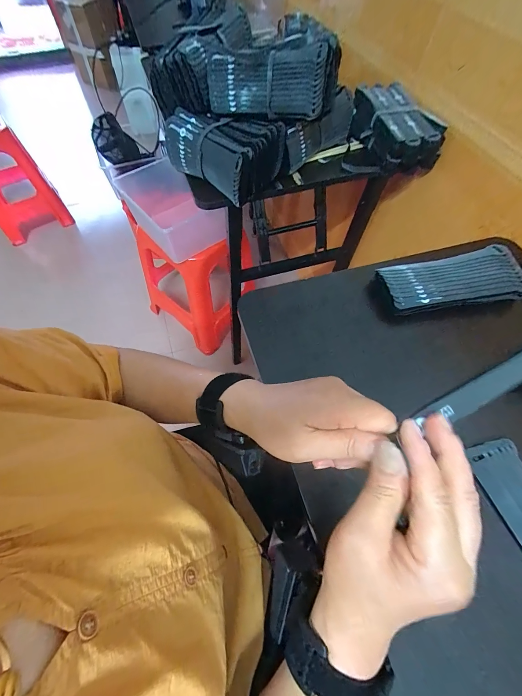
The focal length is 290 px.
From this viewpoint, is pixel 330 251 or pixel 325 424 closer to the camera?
pixel 325 424

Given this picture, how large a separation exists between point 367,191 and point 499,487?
61.7cm

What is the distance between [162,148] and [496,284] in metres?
1.198

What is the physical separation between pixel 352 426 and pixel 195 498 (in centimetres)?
18.4

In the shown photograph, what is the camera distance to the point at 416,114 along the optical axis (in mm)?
587

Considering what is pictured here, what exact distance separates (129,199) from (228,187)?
456 mm

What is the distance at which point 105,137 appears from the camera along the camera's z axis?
104.4 cm

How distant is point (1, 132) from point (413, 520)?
1696 mm

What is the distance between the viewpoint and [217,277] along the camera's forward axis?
145.1cm

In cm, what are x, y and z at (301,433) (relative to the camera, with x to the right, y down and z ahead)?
(2.7, 6.4, 21.2)

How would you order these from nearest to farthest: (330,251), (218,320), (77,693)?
1. (77,693)
2. (330,251)
3. (218,320)

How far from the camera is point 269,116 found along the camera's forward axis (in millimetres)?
515

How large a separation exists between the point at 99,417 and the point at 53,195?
156.4 cm

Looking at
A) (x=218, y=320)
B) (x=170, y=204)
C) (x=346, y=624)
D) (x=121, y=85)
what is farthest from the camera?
(x=121, y=85)

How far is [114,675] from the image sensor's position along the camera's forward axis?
0.150 meters

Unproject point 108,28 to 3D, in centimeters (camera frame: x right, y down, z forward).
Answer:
(-90.2, -185.8, 163.9)

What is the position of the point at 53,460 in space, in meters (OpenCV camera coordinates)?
(-0.135, 0.074, 0.171)

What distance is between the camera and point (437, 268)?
1.487 ft

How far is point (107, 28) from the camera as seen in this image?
1639 mm

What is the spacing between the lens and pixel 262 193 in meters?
0.569

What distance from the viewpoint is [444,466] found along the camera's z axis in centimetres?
19.0

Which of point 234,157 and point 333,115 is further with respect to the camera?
point 333,115

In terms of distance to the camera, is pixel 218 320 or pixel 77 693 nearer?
pixel 77 693
